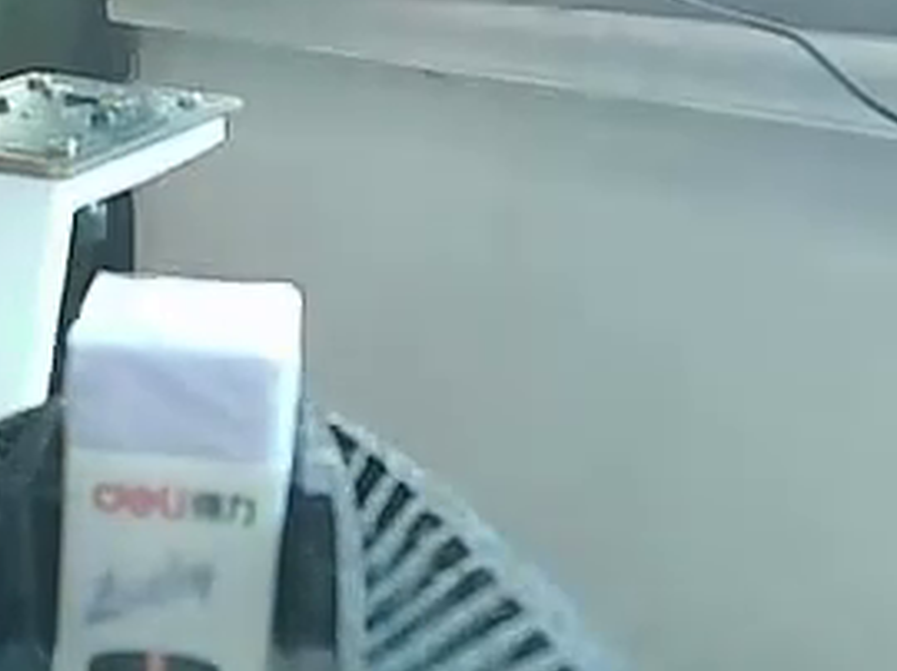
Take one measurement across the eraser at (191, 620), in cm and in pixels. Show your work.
Physical size ≈ 1.7 cm
Edges: (59, 614), (274, 625)
Apparent size = √((274 − 59)² + (625 − 614)²) = 215 px
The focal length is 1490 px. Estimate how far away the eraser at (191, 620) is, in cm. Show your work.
Distance = focal length × physical size ÷ apparent size = 1490 × 1.7 ÷ 215 = 11.8 cm
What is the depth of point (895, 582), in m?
0.508
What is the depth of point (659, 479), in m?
0.577
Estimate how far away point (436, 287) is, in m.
0.656
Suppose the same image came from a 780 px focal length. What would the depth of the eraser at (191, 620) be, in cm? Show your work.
Distance = focal length × physical size ÷ apparent size = 780 × 1.7 ÷ 215 = 6.2 cm
